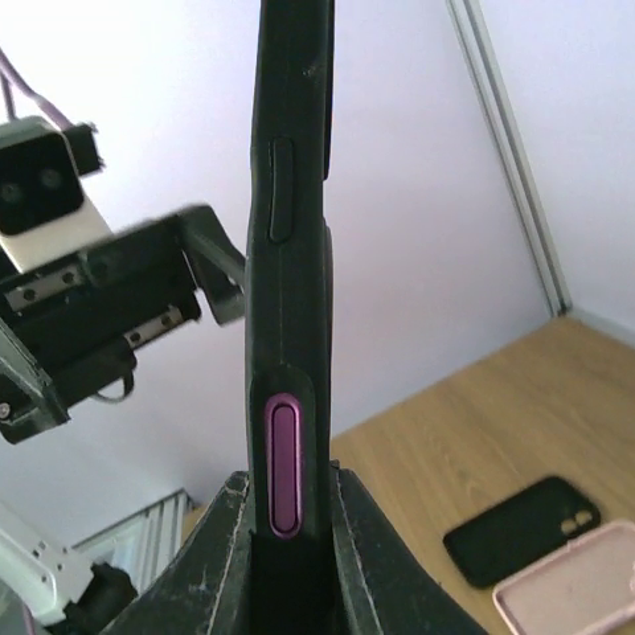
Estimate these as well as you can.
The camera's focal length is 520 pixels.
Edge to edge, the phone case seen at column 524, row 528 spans 7 centimetres.
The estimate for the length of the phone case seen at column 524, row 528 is 15 centimetres.
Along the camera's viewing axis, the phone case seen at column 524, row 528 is 53 centimetres out.
